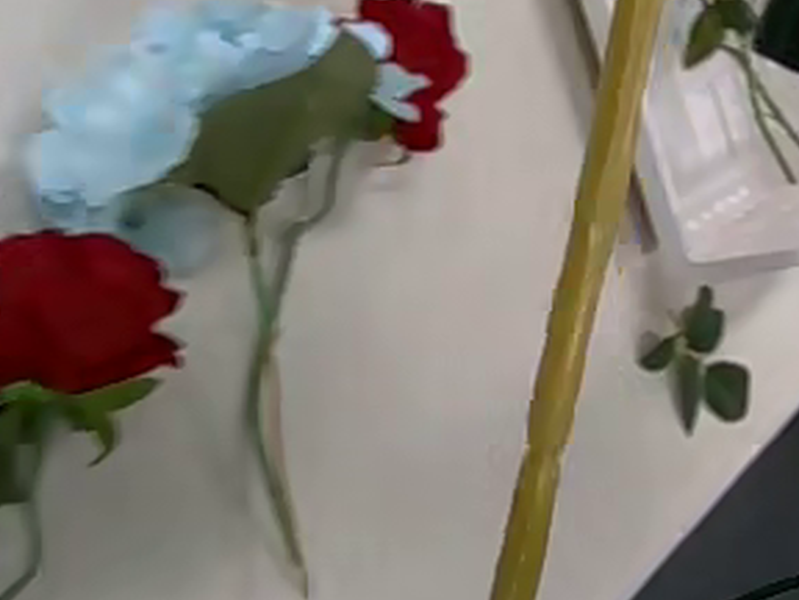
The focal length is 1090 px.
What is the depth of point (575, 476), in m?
0.709
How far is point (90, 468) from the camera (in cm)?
46.5
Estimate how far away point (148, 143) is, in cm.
42.3
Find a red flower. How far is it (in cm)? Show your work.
Location: (51, 309)
Edges: (67, 393), (73, 237)
Span in pixels = √((73 − 67)² + (393 − 237)²) = 156 px
Actual span ≈ 5.9 cm
Distance from the camera = focal length × actual span ÷ span in pixels = 1090 × 5.9 ÷ 156 = 41.2 cm
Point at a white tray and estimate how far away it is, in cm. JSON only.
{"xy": [711, 193], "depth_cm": 90.3}
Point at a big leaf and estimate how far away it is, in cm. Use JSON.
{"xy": [245, 151], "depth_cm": 44.7}
